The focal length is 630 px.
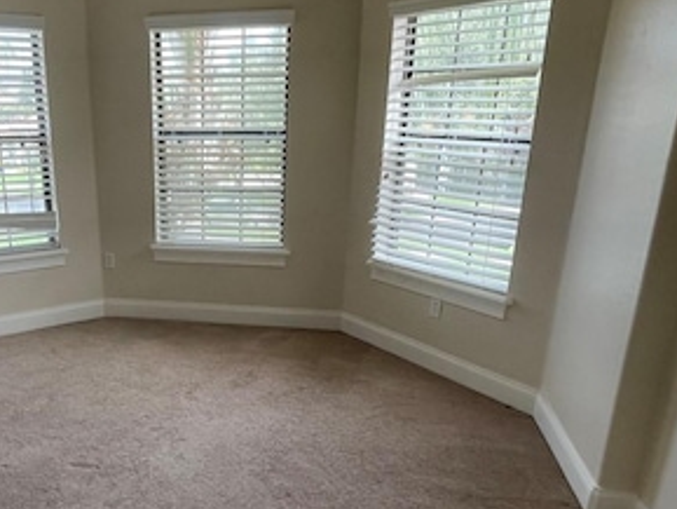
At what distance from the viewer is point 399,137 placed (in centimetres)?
372

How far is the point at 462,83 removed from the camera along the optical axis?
3.42m

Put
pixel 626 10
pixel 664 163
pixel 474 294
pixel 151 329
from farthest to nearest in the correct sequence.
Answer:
1. pixel 151 329
2. pixel 474 294
3. pixel 626 10
4. pixel 664 163

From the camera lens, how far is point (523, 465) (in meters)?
2.83

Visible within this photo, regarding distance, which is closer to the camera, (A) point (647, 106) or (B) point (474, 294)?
(A) point (647, 106)

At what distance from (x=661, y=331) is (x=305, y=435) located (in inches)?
57.4

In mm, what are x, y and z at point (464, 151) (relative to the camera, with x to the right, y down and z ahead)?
(589, -505, 3438)

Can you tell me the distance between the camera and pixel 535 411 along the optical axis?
3.27m

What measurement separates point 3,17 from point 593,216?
3287mm

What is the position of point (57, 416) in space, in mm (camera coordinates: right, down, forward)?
(-1413, 810, 2859)

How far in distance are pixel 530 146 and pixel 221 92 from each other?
6.09ft

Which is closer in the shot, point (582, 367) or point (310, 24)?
point (582, 367)

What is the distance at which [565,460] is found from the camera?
280 centimetres

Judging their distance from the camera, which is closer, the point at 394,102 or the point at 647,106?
the point at 647,106

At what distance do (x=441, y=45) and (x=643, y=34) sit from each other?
110 cm

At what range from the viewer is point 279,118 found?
399 centimetres

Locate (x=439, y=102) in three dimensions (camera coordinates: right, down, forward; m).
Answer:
(0.47, -0.78, 3.53)

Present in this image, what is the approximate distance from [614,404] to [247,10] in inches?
113

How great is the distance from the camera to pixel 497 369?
345cm

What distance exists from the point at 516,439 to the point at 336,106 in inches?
84.4

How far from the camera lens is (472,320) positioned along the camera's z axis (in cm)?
355

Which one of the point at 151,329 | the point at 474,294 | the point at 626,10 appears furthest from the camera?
the point at 151,329

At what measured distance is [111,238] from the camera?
13.8 feet
